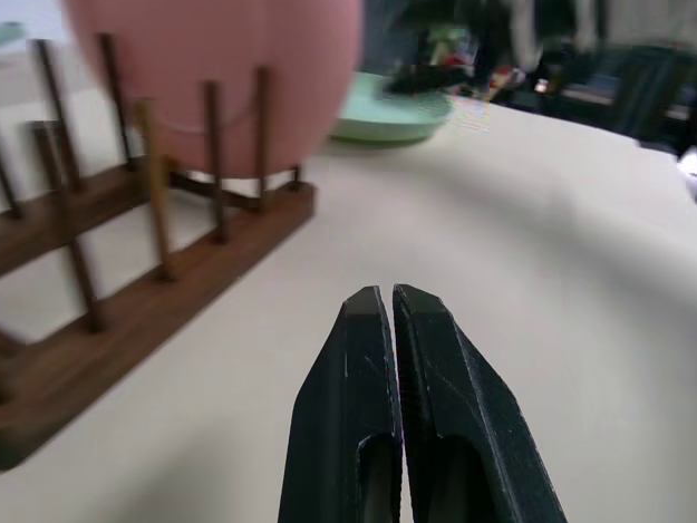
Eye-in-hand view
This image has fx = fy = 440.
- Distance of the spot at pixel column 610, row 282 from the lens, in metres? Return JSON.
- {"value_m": 0.262}
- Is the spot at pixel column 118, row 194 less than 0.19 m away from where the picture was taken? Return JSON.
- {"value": false}
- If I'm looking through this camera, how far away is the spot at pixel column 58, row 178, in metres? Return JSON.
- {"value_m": 0.129}
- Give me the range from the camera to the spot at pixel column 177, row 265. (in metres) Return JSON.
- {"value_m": 0.205}
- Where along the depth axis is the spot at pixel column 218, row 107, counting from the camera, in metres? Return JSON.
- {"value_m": 0.188}
